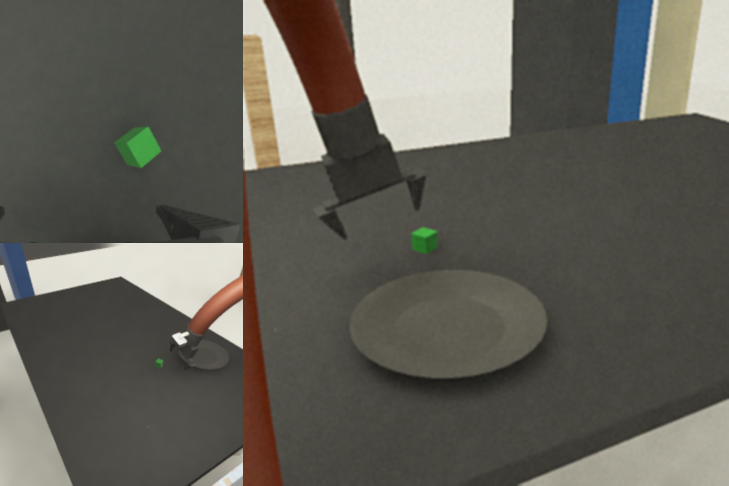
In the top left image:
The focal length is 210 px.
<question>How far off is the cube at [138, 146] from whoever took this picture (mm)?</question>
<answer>188mm</answer>
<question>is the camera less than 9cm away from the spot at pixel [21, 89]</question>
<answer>no</answer>
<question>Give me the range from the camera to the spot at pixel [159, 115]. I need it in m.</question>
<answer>0.234m</answer>
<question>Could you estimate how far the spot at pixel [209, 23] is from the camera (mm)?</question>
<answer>296mm</answer>
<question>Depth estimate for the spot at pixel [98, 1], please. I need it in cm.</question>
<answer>21.6cm</answer>
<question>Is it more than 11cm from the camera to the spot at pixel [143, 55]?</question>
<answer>yes</answer>
